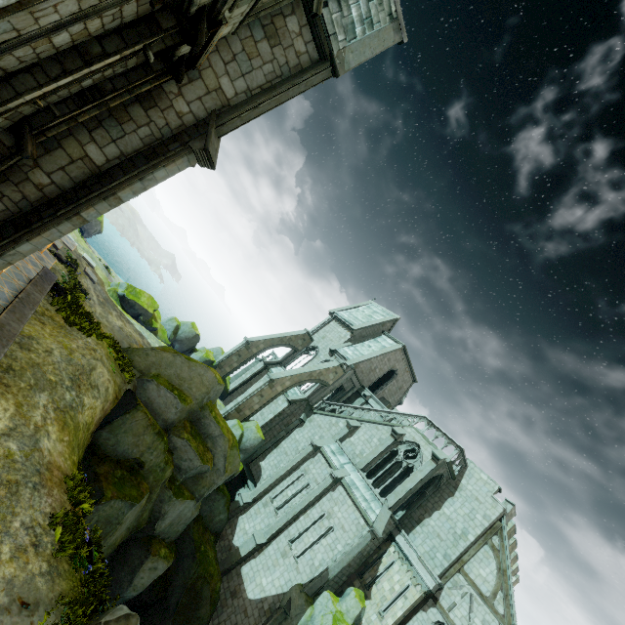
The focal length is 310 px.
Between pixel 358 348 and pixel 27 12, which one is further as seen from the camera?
pixel 358 348

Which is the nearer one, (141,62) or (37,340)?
(141,62)

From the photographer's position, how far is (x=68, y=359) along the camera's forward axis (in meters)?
12.0

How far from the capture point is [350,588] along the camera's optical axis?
1877cm

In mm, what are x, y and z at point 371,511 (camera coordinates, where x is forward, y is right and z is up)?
(20141, 3808, -12808)

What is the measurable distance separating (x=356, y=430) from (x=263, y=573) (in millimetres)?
11426

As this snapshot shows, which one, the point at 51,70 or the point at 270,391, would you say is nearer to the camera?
the point at 51,70

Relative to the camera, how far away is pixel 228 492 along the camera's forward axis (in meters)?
23.1

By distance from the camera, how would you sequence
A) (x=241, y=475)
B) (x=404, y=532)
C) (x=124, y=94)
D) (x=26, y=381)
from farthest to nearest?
(x=241, y=475)
(x=404, y=532)
(x=26, y=381)
(x=124, y=94)

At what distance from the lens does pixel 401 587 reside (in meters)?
19.3

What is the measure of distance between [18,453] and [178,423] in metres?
9.69

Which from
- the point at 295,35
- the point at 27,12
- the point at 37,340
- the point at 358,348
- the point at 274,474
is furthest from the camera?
the point at 358,348

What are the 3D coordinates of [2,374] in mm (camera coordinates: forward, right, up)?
(9000, -8930, -1786)

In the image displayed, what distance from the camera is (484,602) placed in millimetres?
18125

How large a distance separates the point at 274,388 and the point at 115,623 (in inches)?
810

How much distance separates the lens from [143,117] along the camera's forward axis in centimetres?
948

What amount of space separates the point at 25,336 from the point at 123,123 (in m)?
7.97

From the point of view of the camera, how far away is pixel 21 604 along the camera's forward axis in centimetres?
582

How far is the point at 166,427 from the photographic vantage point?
659 inches

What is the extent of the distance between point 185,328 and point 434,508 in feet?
81.8

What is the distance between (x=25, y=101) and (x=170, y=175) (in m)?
4.62

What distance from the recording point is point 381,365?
32.6 metres

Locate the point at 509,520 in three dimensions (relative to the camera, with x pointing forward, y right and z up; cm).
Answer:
(2184, 1375, -1451)
